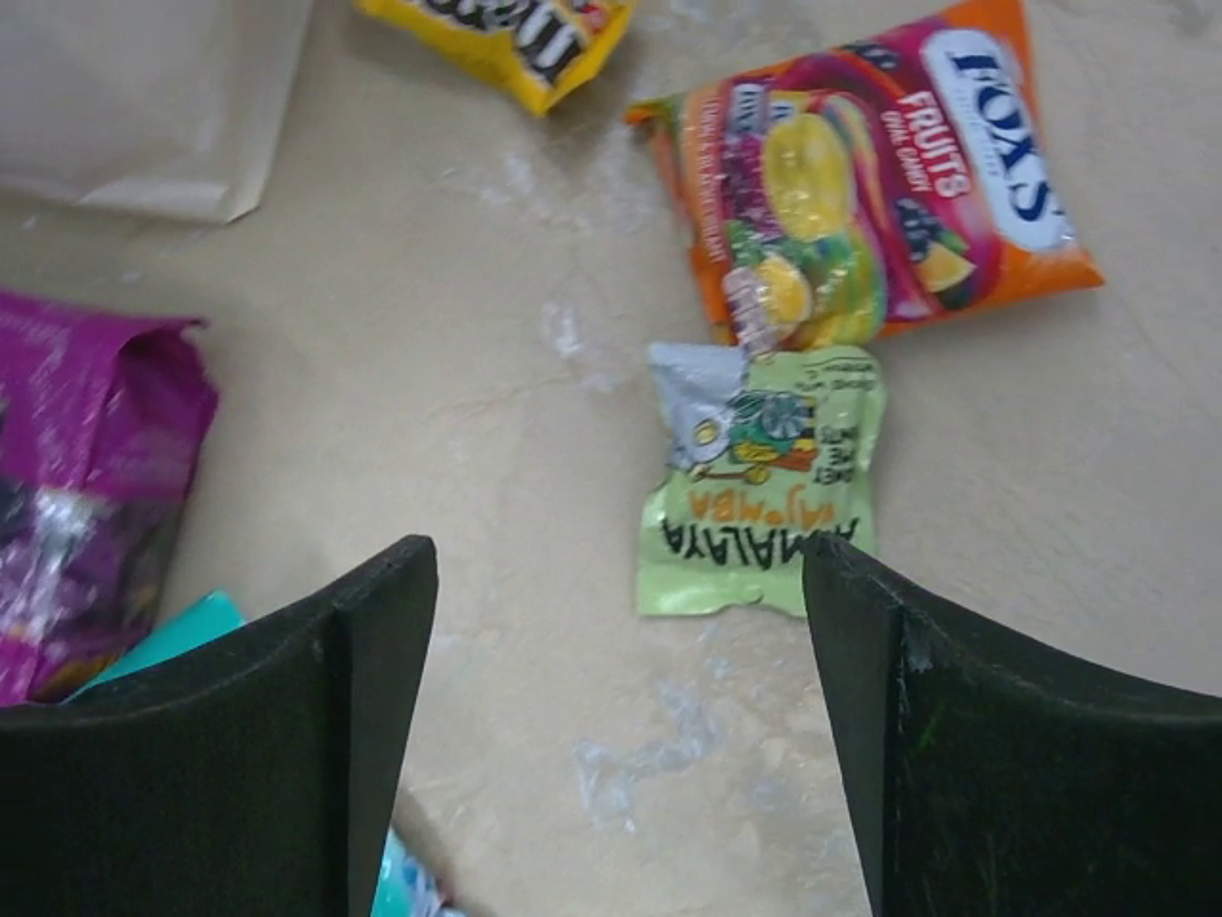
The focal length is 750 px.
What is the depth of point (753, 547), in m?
0.277
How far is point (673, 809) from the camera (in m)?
0.277
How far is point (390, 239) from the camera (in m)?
0.313
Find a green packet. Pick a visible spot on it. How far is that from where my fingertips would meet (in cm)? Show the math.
Where the fingertips would meet: pixel (617, 548), depth: about 15.0 cm
Green packet: pixel (774, 430), depth: about 26.1 cm
Ahead = object depth - fingertip depth = 26.1 - 15.0 = 11.1 cm
Right of the fingertips: about 5.3 cm
Down from the fingertips: about -2.9 cm
Distance = sqrt(ahead^2 + right^2 + down^2) = sqrt(11.1^2 + 5.3^2 + (-2.9)^2) = 12.6 cm
